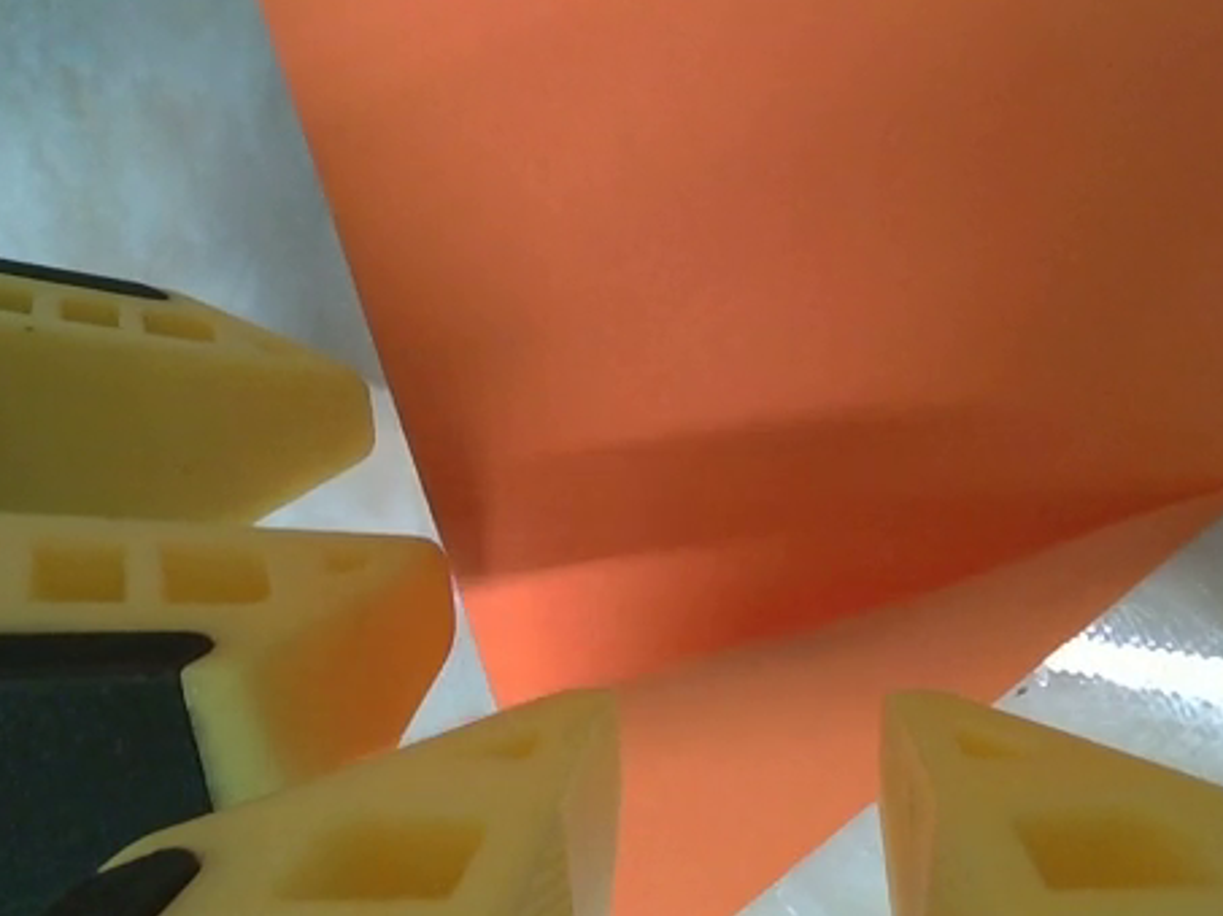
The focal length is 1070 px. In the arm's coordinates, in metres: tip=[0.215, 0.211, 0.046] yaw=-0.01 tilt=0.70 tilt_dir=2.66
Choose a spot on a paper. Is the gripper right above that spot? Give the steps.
Paper: pixel (746, 139)
Going straight down, the gripper lands at: (932, 611)
Error right in the picture ≈ -0.020 m
Error up in the picture ≈ 0.053 m
Picture right, in the arm's axes = (cos(yaw), sin(yaw)) = (cos(-0.01), sin(-0.01)) = (1.000, -0.010)
Picture up, in the arm's axes = (-sin(yaw), cos(yaw)) = (0.010, 1.000)
Move = error right · picture right + error up · picture up = -0.020 · (1.000, -0.010) + 0.053 · (0.010, 1.000) = (-0.019, 0.053) m
Target = tip + move = (0.215, 0.211) + (-0.019, 0.053) = (0.196, 0.264) m
Length of the move = √((-0.019)² + 0.053²) = 0.056 m
Lined up (within 0.02 m)? 0.056 ≥ 0.02, so no
